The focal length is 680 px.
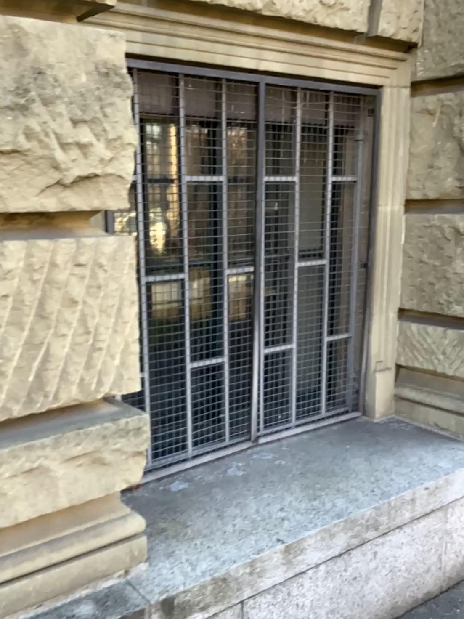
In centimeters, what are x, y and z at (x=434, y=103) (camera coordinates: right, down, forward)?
(88, -89, 300)

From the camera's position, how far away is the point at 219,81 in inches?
103

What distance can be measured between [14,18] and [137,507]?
1588mm

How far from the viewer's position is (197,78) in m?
2.53

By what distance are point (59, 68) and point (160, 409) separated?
1.37 m

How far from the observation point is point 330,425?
127 inches

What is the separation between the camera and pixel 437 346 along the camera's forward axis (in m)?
3.09

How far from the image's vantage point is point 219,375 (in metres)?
2.83

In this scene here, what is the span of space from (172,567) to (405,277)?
1.83 m

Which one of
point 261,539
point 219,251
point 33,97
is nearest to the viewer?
point 33,97

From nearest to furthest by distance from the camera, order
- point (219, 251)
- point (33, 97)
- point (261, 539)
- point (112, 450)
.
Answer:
point (33, 97) → point (112, 450) → point (261, 539) → point (219, 251)

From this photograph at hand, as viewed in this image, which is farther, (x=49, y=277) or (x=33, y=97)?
(x=49, y=277)

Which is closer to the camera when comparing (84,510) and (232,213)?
(84,510)

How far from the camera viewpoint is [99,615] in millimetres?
1767

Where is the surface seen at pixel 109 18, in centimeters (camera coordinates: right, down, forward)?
(-38, -90, 212)

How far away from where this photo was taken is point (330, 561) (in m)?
2.31

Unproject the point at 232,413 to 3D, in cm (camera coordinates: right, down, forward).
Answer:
(0, 45, 292)

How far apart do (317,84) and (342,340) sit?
1148 mm

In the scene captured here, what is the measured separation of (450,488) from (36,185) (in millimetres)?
1980

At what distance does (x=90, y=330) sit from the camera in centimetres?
179

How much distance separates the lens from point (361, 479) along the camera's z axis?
8.67 feet

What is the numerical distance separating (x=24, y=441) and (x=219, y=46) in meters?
1.58
